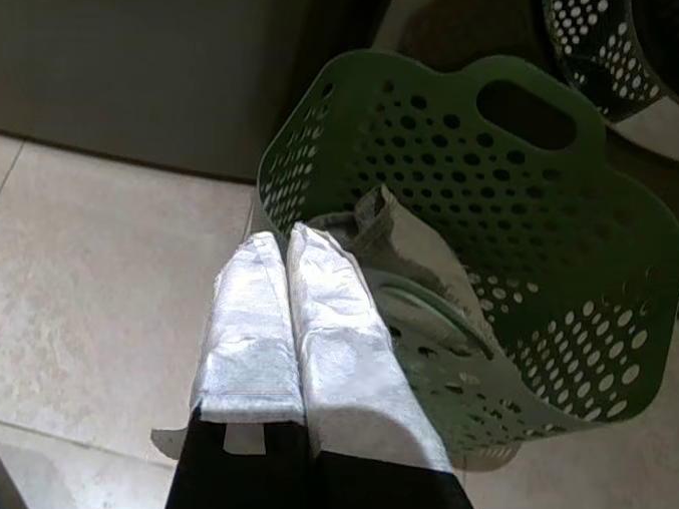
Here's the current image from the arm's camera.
Which is farther away in this picture, point (552, 294) or point (321, 3)? Reply in plain English.
Looks like point (552, 294).

Point (540, 475): less than 60 cm from camera? True or false?
false

How far does the camera sit from the green laundry basket at (598, 315), in centimeters? Reply in plain English.
75.2 cm, roughly.

